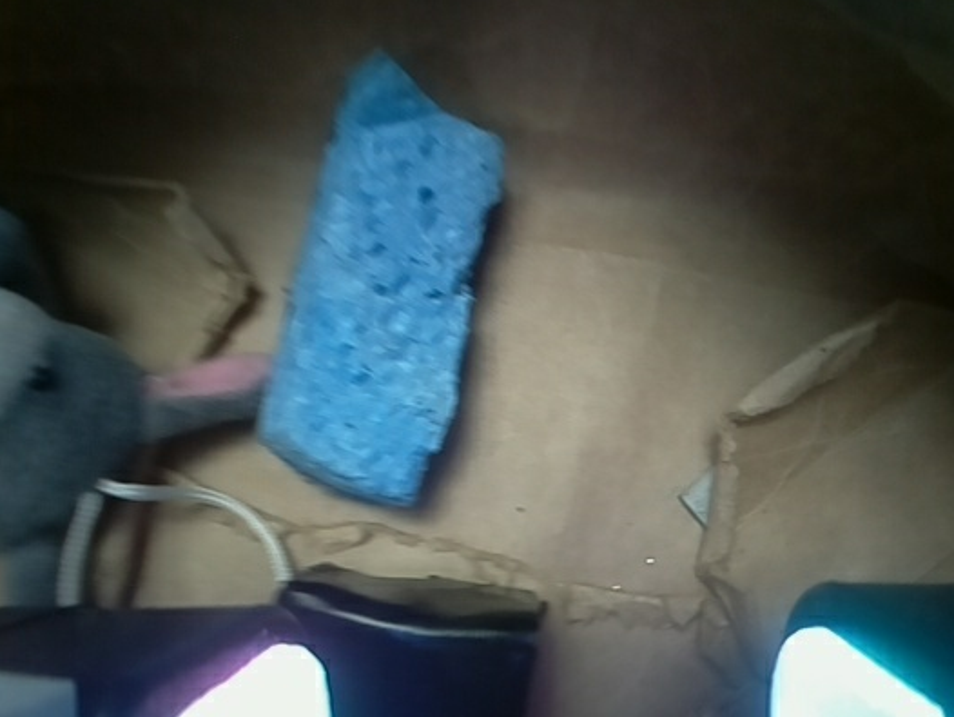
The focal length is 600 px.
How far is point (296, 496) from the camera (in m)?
0.109
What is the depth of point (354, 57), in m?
0.108
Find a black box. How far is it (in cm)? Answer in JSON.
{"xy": [430, 708], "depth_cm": 8.4}
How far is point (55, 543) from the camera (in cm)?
8.9
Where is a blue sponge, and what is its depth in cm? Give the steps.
Pixel: (387, 284)
Opposite edges: (299, 259), (472, 301)
Size in pixels = √((472 - 299)² + (301 - 259)²) = 178 px
Physical size ≈ 2.8 cm
Distance = focal length · physical size / size in pixels = 600 · 2.8 / 178 = 9.4 cm
